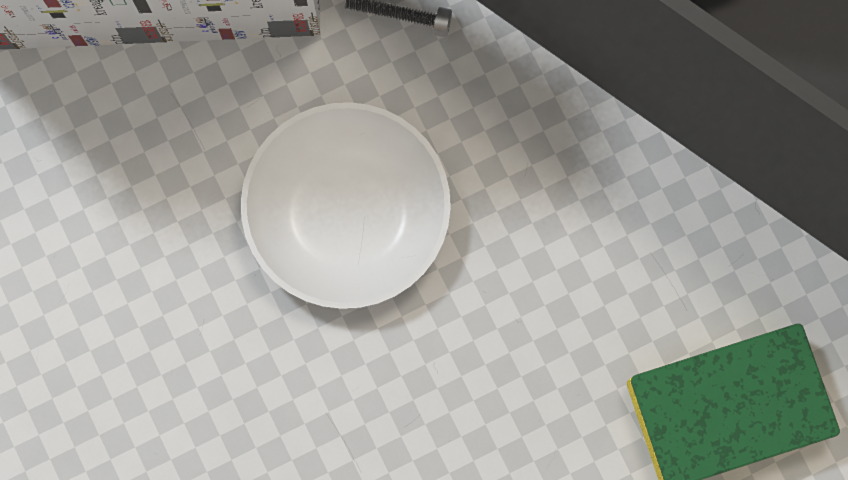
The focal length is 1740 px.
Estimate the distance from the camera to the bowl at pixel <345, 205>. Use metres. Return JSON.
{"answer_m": 0.900}

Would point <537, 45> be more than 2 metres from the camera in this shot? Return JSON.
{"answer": false}

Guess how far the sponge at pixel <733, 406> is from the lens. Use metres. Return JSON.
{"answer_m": 0.862}

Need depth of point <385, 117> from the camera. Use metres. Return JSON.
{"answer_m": 0.889}

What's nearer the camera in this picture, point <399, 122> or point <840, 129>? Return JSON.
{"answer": "point <840, 129>"}

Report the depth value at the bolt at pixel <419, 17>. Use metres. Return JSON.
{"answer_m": 0.910}

